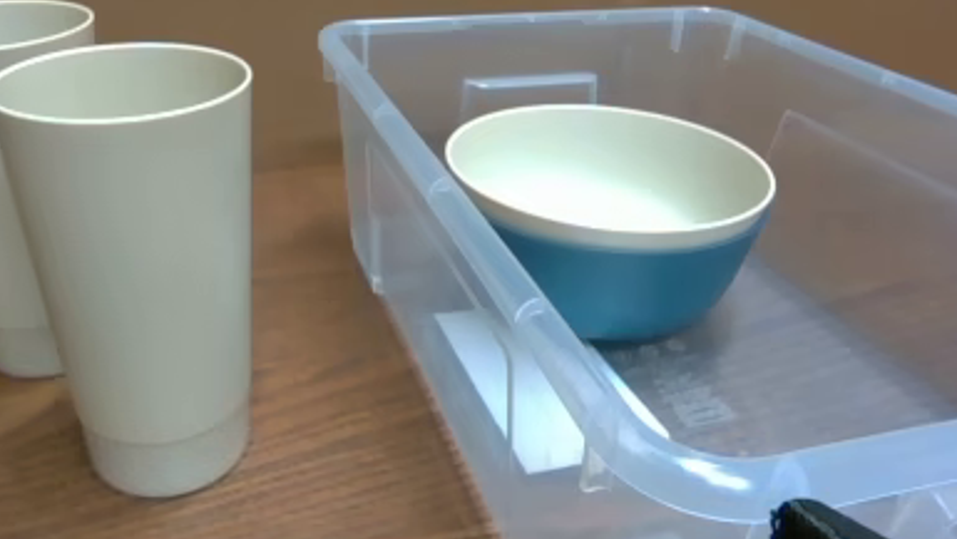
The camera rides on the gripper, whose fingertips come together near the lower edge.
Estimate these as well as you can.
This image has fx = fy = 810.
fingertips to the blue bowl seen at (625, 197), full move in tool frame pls Shift 5.8 inches to the right, 4.6 inches down and 14.7 inches forward.
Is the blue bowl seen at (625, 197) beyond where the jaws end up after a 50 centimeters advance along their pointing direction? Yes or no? no
